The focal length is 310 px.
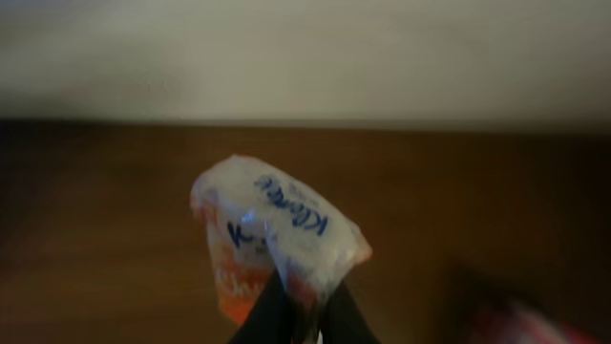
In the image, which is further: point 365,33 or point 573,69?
point 573,69

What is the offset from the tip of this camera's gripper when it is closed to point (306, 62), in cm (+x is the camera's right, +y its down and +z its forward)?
(0.3, -11.3, 12.8)

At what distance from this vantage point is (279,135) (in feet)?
1.004

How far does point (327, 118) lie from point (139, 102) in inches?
6.46

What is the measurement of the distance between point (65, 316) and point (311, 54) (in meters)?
0.249

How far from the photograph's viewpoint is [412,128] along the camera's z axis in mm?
356

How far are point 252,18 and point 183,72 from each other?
0.068 meters

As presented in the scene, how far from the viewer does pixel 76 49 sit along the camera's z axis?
0.613 ft

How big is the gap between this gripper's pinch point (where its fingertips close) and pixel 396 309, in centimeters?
22.1

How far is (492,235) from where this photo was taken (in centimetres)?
33.7

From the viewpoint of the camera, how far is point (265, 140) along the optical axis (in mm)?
299

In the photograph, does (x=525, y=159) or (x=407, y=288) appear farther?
(x=525, y=159)

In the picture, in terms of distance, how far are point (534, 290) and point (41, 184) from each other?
0.470 m

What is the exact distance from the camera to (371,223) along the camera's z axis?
0.988 feet

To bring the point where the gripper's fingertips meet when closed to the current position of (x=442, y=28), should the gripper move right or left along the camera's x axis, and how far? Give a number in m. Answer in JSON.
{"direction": "right", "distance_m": 0.100}

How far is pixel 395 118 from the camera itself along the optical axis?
331mm

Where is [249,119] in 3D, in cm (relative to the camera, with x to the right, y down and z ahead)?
(-4.9, -4.7, 28.9)

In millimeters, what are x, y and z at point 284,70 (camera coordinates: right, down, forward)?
(-14, -74, 228)

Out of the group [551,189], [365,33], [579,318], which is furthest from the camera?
[551,189]

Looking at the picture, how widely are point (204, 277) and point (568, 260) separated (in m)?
0.400

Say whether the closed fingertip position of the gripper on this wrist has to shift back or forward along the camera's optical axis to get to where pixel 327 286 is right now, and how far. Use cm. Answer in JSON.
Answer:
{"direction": "back", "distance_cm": 2.2}

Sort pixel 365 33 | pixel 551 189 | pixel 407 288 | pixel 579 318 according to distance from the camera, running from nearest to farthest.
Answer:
1. pixel 365 33
2. pixel 407 288
3. pixel 579 318
4. pixel 551 189

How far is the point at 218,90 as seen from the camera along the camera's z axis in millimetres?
242

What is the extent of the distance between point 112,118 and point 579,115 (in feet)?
1.756

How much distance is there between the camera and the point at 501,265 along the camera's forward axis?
1.071 ft

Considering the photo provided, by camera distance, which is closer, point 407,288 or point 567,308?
point 407,288

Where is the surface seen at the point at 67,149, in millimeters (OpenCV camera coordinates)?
(-190, -17, 248)
